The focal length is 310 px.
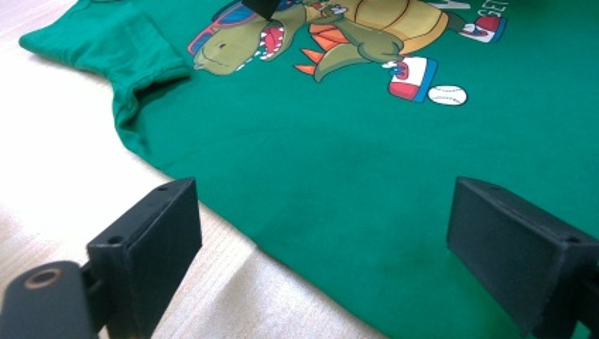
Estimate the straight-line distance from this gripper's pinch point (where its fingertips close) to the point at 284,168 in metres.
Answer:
0.031

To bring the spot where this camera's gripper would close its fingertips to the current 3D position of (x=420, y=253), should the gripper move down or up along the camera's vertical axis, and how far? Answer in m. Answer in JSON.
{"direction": "down", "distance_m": 0.018}

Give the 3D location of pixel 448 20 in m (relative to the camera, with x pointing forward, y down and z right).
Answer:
(0.194, -0.095, 0.095)

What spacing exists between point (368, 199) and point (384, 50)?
10.6 centimetres

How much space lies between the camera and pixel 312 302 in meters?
0.105

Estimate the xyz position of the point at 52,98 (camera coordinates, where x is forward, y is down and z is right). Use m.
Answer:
(0.206, -0.049, -0.167)

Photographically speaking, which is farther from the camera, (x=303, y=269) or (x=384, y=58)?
(x=384, y=58)

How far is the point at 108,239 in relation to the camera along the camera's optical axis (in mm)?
61

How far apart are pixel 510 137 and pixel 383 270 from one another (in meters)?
0.083

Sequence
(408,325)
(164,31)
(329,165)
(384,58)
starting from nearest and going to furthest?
(408,325) < (329,165) < (384,58) < (164,31)

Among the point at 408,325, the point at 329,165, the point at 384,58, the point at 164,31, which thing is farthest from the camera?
the point at 164,31

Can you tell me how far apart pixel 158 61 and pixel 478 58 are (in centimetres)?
19.7

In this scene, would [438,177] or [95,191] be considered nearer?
[438,177]

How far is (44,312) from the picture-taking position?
0.159 ft

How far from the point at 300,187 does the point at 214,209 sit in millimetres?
40

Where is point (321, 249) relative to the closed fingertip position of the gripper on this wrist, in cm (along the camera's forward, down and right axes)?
(0.2, 2.3, -0.1)

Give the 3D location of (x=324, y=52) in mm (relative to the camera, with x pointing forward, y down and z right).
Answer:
(191, -73, 16)

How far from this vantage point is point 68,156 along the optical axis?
0.552ft

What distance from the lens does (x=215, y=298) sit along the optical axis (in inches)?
4.34

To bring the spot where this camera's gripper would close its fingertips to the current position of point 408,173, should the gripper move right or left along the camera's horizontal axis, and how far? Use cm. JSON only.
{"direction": "right", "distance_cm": 3.3}

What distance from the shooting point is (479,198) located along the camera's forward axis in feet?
0.257

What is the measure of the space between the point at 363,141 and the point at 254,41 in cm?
11.6

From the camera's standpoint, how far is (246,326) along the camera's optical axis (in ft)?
0.339

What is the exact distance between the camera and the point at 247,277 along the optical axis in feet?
0.372

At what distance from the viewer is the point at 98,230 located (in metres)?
0.135

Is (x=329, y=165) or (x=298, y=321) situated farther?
(x=329, y=165)

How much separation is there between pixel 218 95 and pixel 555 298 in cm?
16.8
